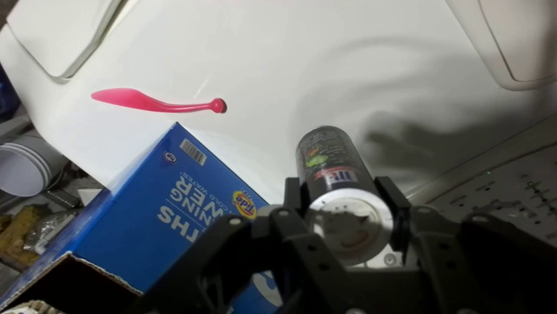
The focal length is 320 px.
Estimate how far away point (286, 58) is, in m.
0.393
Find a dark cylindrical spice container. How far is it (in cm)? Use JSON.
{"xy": [329, 152], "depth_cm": 17.2}
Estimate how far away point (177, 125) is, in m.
0.443
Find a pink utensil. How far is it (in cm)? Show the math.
Location: (152, 100)
Edges: (91, 94), (226, 109)
Size in pixels = √((226 - 91)² + (109 - 94)²) = 136 px
Actual size ≈ 19.4 cm
Distance from the camera = focal length · actual size / size in pixels = 320 · 19.4 / 136 = 45.6 cm
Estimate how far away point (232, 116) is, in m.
0.439
